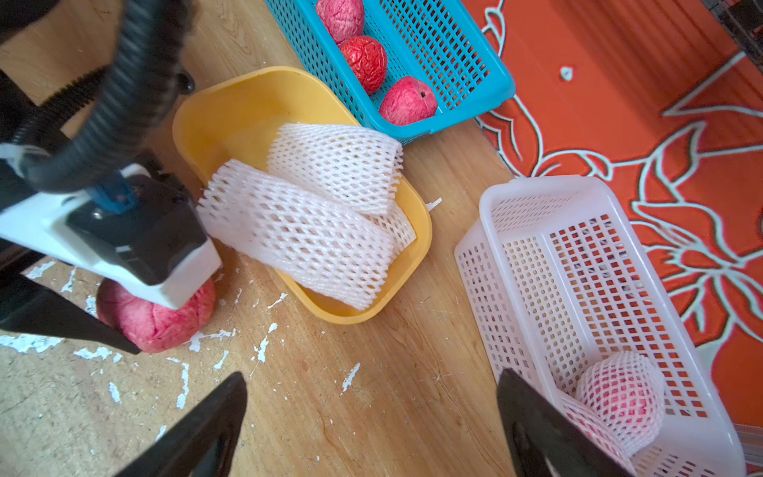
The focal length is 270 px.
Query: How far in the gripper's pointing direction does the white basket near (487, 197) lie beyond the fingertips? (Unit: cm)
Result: 20.4
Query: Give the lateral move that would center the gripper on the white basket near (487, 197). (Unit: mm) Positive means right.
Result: 118
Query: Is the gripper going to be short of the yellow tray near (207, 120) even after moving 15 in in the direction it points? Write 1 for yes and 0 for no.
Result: 0
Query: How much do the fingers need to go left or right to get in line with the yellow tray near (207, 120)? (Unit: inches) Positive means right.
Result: -6.5
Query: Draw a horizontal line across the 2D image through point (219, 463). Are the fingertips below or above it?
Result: above
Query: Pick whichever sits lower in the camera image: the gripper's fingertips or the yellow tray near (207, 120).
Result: the gripper's fingertips
